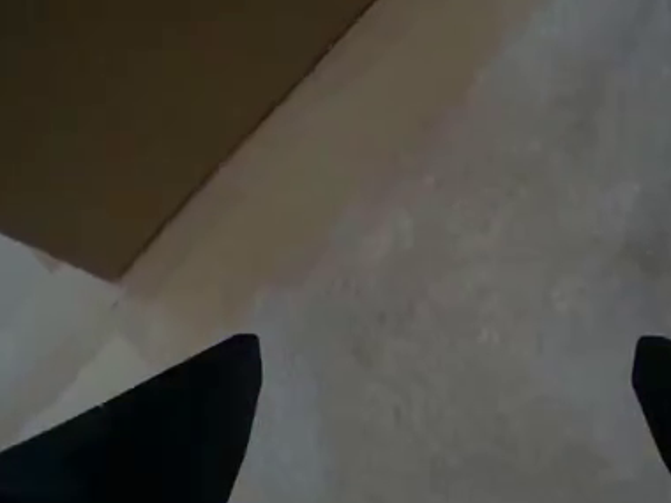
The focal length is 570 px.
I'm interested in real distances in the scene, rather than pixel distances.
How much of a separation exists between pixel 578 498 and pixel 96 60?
0.201m

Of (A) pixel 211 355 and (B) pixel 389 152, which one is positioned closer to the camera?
(A) pixel 211 355

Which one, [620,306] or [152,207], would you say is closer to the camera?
[620,306]

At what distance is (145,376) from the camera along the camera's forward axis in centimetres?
22.5

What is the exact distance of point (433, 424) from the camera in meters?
0.192

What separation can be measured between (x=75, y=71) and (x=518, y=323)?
16.2 centimetres

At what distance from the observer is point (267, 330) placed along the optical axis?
0.218 metres

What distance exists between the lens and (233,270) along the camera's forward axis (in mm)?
230

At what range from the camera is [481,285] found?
20.4cm

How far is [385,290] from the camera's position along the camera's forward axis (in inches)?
8.34

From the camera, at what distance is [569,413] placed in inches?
7.17

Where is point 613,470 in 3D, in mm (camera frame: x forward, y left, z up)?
(173, -89, -70)

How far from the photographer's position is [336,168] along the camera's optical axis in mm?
234

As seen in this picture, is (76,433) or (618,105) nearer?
(76,433)

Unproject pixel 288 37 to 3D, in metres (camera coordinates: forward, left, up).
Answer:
(0.231, 0.018, 0.085)

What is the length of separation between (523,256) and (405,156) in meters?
0.062

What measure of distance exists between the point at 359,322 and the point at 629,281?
0.097 m

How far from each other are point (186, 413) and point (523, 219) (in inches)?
6.35

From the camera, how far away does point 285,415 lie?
0.676 feet

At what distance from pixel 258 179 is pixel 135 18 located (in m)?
0.080

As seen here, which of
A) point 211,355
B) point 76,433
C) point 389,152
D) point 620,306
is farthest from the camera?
point 389,152

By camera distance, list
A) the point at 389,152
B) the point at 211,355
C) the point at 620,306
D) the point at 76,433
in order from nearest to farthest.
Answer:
1. the point at 76,433
2. the point at 211,355
3. the point at 620,306
4. the point at 389,152

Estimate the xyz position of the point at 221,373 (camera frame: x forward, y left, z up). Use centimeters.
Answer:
(8.9, 1.7, -1.9)
